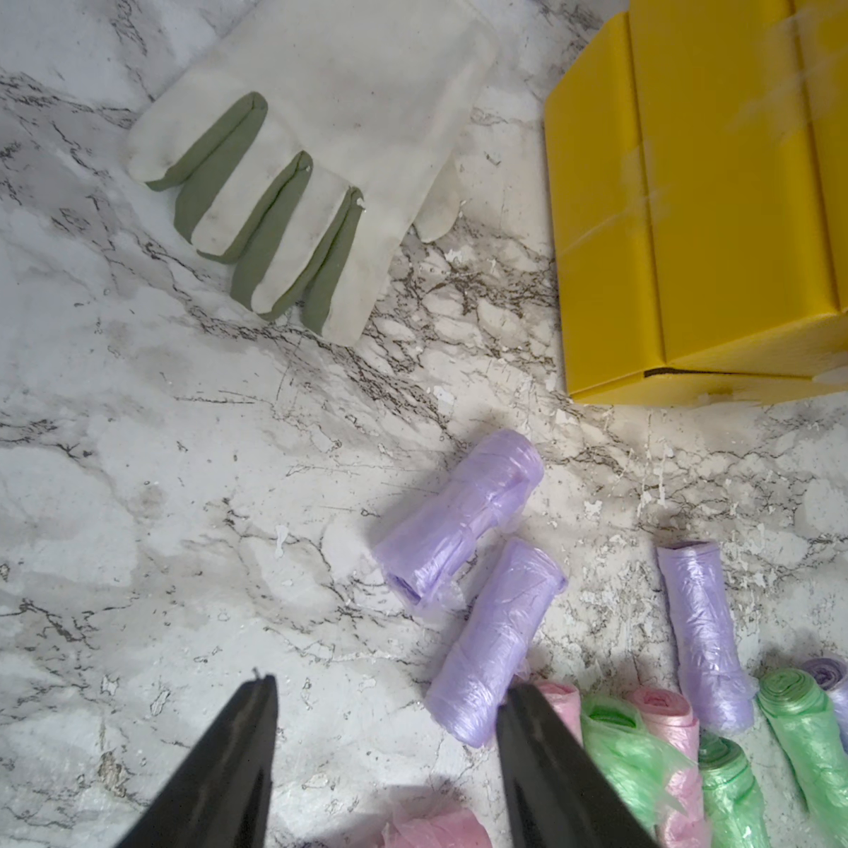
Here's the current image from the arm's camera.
side offset from the jaws to the glove near (299, 136) (mm) = 47 left
side offset from the jaws to the purple roll near (487, 655) (mm) = 53 right
side offset from the jaws to the pink roll near (666, 711) (mm) = 165 right
the pink roll near (666, 711) vertical misalignment, end effector frame (mm) = 172 down
the glove near (299, 136) vert. offset from the tool axis, wrist cam (mm) = 106 up
